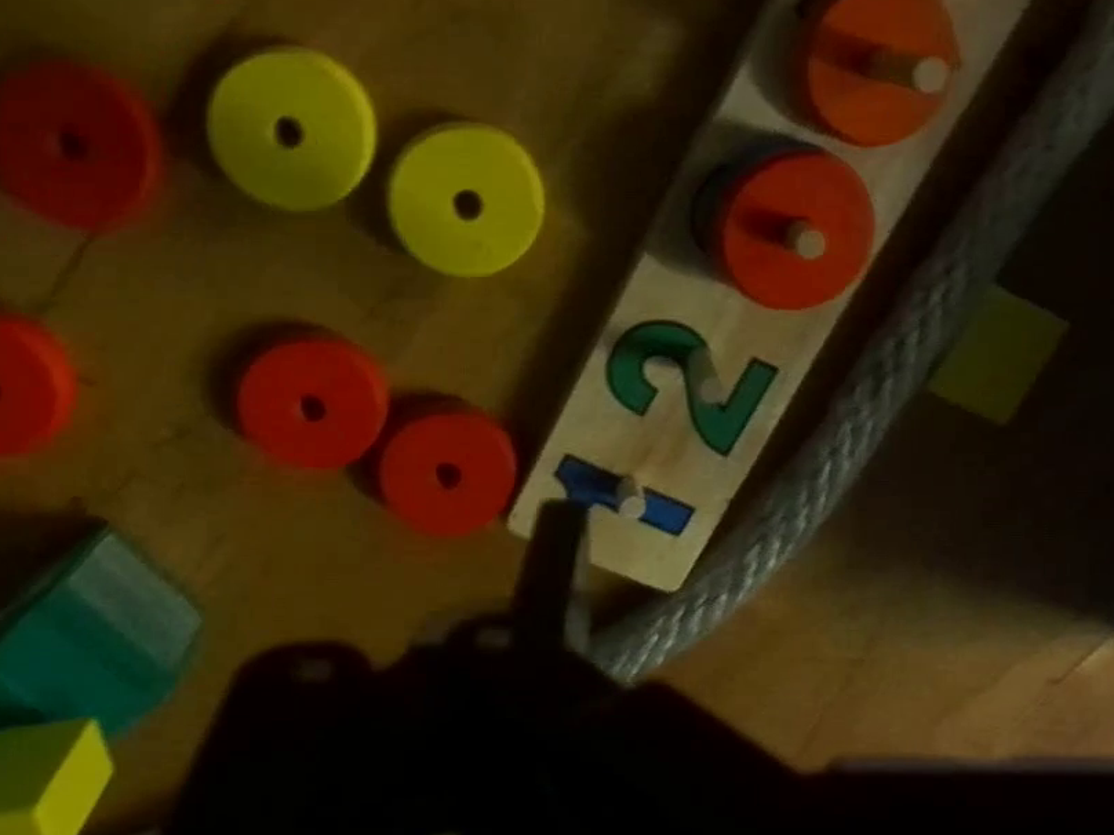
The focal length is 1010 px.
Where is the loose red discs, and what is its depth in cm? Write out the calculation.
Pixel: (310, 376)
Edges: (244, 366), (378, 434)
Span in the image = √((378 - 244)² + (434 - 366)²) = 150 px
True span ≈ 3.6 cm
Depth = focal length · true span / span in the image = 1010 · 3.6 / 150 = 24.2 cm
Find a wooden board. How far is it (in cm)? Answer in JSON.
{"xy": [690, 295], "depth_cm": 25.4}
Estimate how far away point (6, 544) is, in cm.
27.3
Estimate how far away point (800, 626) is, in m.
0.31
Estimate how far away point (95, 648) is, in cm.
24.8
